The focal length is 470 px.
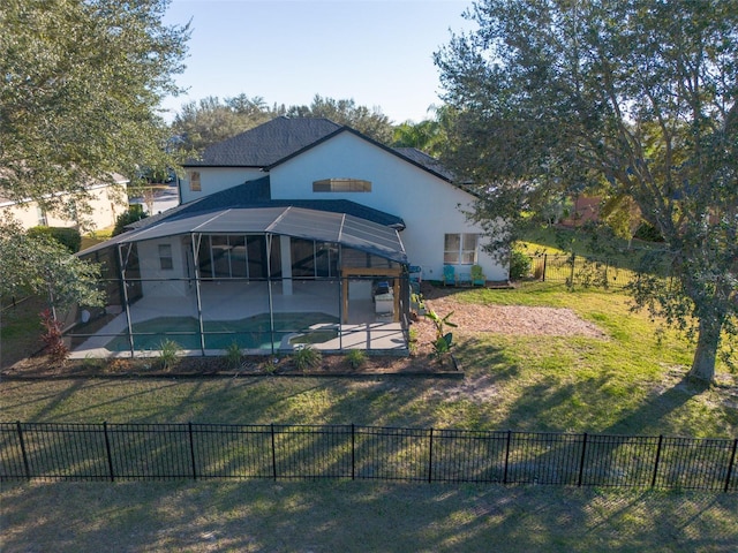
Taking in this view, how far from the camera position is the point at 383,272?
44.7 ft

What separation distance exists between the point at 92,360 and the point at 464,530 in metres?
10.0

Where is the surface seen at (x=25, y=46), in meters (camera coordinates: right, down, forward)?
(-6.31, -4.23, 8.69)

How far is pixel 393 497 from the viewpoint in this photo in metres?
7.70

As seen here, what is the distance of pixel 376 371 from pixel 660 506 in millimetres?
6453

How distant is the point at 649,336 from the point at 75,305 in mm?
17523

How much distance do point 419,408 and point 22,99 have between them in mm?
10134

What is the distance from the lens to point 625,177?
1209 cm

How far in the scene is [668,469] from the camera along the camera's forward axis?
855cm

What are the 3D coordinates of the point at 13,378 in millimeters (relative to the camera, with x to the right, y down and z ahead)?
(-8718, 2501, 11570)

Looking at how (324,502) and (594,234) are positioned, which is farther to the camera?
(594,234)

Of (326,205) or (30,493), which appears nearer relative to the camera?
(30,493)

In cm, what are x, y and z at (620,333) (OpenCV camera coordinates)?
(809, 183, 1516)

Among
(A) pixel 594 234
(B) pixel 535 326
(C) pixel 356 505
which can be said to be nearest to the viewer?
(C) pixel 356 505

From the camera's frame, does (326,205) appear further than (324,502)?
Yes

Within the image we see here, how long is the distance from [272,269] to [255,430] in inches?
421

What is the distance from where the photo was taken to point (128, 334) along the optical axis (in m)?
12.7

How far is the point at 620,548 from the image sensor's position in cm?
669

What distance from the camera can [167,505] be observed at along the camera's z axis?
7.44 m

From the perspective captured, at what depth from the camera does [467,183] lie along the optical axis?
15.4 meters

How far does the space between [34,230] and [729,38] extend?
26465mm

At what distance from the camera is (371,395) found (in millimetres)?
10953

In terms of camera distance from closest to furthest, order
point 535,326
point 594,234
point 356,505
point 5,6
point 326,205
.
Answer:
point 356,505, point 5,6, point 594,234, point 535,326, point 326,205
